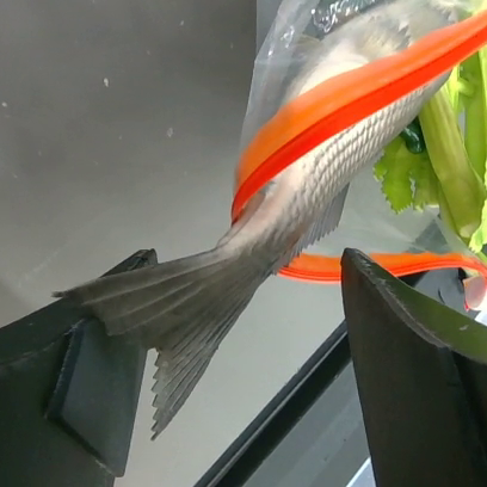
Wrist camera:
Question: If this camera image were flipped horizontally once, which side of the orange zip strip at (x=356, y=93) would the grey fish at (x=182, y=304) be on: right or left?
Answer: Right.

Question: Would a block dropped immediately to the image-left of the orange zip strip at (x=356, y=93) crowd the space between the orange zip strip at (x=356, y=93) and the grey fish at (x=182, y=304)?
Answer: Yes.

Question: Ranked by vertical place in the image, with rank 1 nearest the top edge, which of the grey fish at (x=182, y=304) or the orange zip strip at (x=356, y=93) has the lower-numbered rank?
Answer: The orange zip strip.

